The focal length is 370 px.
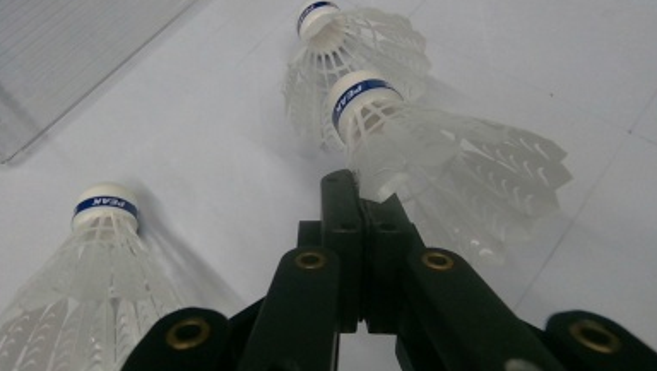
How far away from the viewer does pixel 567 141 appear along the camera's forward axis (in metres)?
0.17

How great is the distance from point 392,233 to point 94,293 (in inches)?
3.72

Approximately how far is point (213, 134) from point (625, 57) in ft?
0.67

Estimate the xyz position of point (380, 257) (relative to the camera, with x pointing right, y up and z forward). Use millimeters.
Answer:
(11, -15, 78)

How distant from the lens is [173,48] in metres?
0.22

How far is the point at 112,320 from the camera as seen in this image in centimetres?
15.7

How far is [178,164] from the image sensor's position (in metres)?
0.19

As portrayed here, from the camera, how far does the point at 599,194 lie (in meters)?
0.15

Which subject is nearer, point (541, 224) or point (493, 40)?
point (541, 224)

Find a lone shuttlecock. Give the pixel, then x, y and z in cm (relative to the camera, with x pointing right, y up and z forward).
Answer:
(89, 288), at (-7.4, -3.2, 11.2)

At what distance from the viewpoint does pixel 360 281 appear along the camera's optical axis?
8.2 cm

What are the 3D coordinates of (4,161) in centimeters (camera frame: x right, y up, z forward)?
(-18.2, 1.3, 20.5)

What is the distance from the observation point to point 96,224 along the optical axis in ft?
0.48

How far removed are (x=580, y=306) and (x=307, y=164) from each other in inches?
4.89

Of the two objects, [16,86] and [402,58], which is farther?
[16,86]

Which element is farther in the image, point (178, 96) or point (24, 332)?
point (178, 96)

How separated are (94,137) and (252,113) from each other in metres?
0.09

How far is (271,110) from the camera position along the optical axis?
19.4 centimetres
